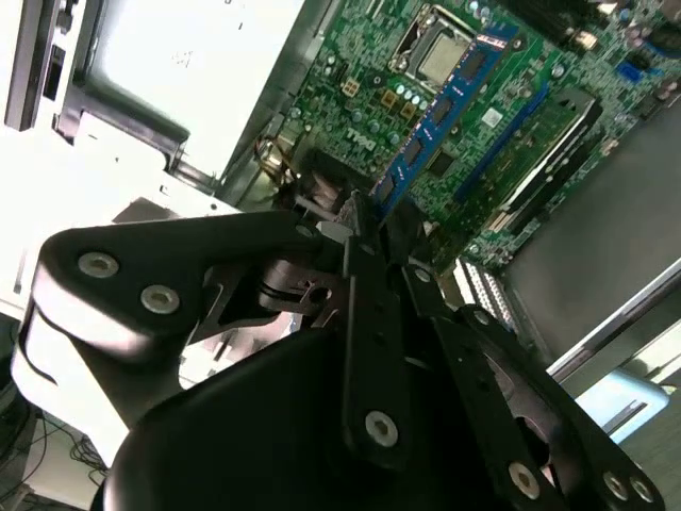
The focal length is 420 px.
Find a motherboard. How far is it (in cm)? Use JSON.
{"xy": [521, 77], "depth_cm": 32.0}
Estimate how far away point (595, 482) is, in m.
0.08
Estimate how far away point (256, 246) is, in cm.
9.8
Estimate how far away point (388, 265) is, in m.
0.13
